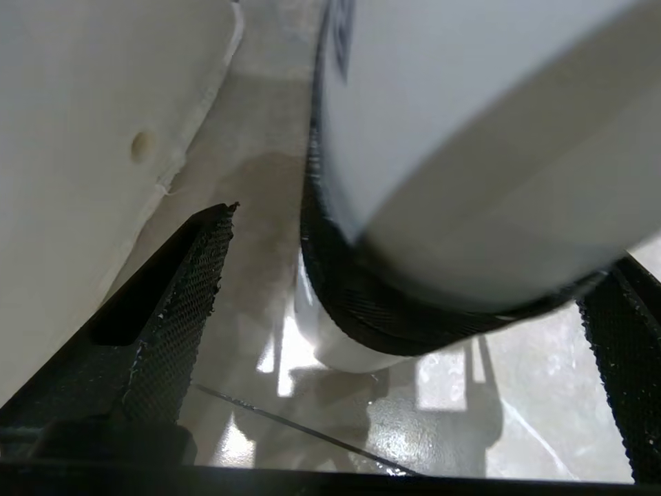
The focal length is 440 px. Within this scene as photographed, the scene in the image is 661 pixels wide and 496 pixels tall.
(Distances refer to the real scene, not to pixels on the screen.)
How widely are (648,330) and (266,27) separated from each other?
0.31 metres

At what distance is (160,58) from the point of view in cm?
23.4

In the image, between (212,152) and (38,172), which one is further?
(212,152)

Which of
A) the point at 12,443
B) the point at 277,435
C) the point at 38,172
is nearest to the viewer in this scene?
the point at 12,443

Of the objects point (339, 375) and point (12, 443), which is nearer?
point (12, 443)

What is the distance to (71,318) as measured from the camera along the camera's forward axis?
0.24 m

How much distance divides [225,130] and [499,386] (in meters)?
0.24

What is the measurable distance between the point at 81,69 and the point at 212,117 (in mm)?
111

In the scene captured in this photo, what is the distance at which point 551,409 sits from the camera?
0.853 ft

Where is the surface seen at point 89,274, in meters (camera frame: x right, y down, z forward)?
(-0.127, 0.014, 0.240)

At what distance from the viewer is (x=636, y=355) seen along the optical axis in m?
0.08

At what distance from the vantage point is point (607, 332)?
0.09 m

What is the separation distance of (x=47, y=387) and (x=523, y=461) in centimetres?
25.8

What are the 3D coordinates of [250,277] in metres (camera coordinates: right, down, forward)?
(-0.047, 0.018, 0.270)

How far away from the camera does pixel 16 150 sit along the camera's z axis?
0.17m

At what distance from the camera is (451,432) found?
0.25 m

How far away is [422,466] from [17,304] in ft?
0.71

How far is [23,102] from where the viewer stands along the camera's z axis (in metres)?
0.17

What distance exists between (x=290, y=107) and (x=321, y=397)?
189mm

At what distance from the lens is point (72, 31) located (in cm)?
17.7

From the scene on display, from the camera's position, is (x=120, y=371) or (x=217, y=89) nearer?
(x=120, y=371)

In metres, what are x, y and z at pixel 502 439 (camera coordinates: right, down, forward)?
(0.102, 0.112, 0.254)

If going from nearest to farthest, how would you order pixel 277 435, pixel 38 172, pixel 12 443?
pixel 12 443, pixel 38 172, pixel 277 435
